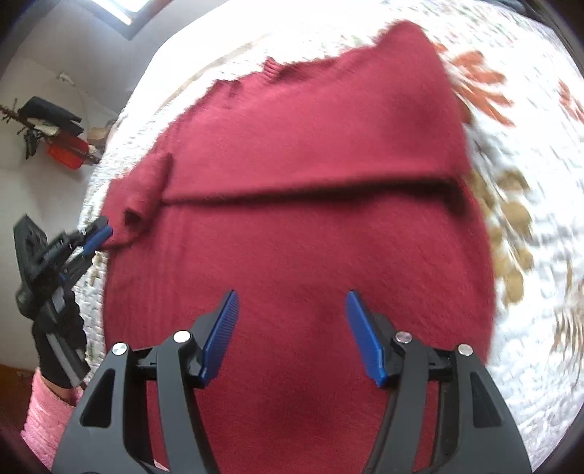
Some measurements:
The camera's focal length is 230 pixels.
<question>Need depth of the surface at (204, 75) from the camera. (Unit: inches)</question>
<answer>14.1 in</answer>
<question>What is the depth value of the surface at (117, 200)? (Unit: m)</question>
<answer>0.325 m</answer>
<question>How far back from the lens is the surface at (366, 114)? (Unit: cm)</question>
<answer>15.0 cm</answer>
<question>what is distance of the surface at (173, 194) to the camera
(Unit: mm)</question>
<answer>239 mm</answer>
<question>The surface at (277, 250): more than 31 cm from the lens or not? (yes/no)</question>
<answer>no</answer>
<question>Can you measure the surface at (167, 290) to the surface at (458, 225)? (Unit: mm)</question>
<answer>250 mm</answer>
